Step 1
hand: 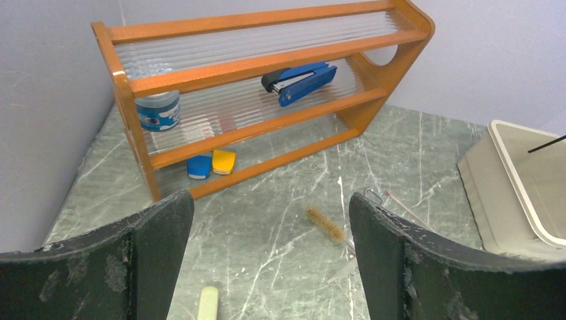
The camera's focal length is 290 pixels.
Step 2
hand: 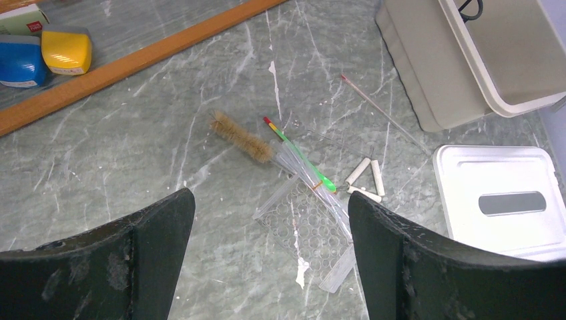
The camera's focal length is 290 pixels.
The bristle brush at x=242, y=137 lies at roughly 391 mm from the camera.
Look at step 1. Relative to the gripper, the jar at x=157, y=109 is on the left.
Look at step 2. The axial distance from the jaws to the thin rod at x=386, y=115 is 286 mm.
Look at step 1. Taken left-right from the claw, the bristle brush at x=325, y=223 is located 86 mm to the right.
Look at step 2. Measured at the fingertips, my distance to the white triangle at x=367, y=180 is 318 mm.
